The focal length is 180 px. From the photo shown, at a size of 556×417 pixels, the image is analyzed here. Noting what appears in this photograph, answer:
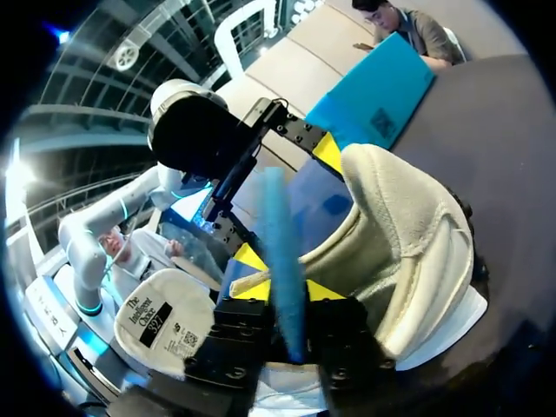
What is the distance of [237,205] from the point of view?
2048mm

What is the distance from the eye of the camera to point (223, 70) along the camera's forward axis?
159.77 inches

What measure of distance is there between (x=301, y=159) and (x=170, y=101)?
189.6 cm

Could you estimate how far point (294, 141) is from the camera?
0.133 m

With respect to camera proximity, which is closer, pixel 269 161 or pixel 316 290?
pixel 316 290

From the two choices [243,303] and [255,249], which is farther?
[255,249]

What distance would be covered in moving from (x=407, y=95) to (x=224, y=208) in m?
0.371

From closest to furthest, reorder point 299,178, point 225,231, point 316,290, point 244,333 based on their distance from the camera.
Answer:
point 244,333
point 316,290
point 225,231
point 299,178

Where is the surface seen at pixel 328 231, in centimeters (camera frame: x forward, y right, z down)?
(28.9, 6.2, 2.9)

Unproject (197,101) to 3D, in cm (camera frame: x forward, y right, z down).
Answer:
(10.7, -7.1, -8.6)

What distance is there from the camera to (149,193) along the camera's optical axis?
0.503m

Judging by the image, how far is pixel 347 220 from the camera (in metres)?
0.106

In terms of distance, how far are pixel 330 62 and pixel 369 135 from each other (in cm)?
233.4

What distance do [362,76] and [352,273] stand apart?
30.6 centimetres

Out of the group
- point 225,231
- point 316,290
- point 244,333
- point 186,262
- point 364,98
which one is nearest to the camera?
point 244,333

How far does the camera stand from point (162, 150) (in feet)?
0.372

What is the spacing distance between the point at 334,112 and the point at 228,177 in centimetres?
22.0

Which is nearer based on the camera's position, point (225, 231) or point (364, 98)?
point (225, 231)

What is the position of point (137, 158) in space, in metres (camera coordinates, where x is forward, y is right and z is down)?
(4.325, -5.102, -1.845)

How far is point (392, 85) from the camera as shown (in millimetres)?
236

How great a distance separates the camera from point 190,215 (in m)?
1.762

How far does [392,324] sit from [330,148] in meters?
0.112

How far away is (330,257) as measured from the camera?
11.4cm
